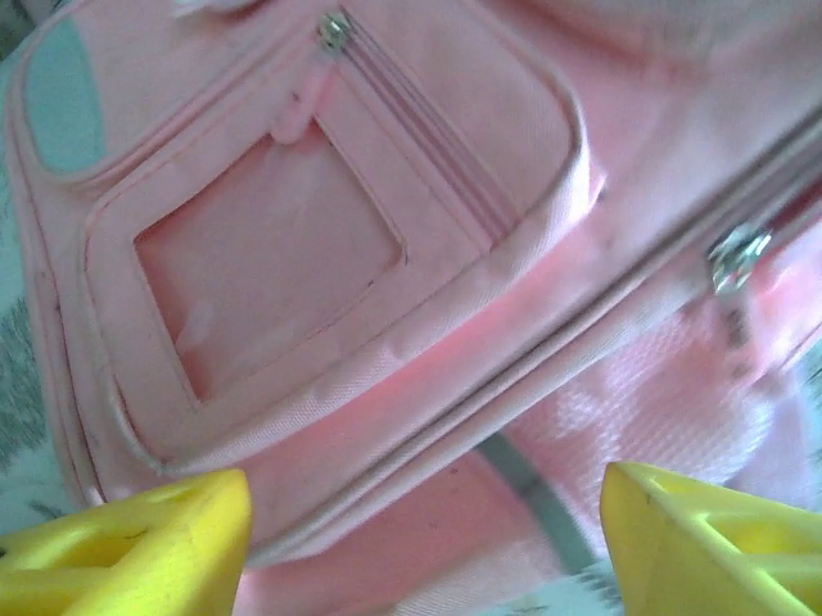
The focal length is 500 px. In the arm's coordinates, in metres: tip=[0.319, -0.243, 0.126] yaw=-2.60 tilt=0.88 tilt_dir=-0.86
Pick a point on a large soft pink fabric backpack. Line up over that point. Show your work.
Large soft pink fabric backpack: pixel (415, 262)
Going straight down, the gripper lands at: (463, 503)
Error right in the image ≈ -0.005 m
Error up in the image ≈ 0.058 m
Image right, in the arm's axes = (cos(yaw), sin(yaw)) = (cos(-2.60), sin(-2.60)) = (-0.857, -0.516)
Image up, in the arm's axes = (-sin(yaw), cos(yaw)) = (0.516, -0.857)
Move = error right × image right + error up × image up = -0.005 × (-0.857, -0.516) + 0.058 × (0.516, -0.857) = (0.034, -0.047) m
Target = tip + move = (0.319, -0.243) + (0.034, -0.047) = (0.353, -0.290) m
Distance to move = √(0.034² + (-0.047)²) = 0.058 m
Lined up before moving (within 0.02 m)? 0.058 ≥ 0.02, so no
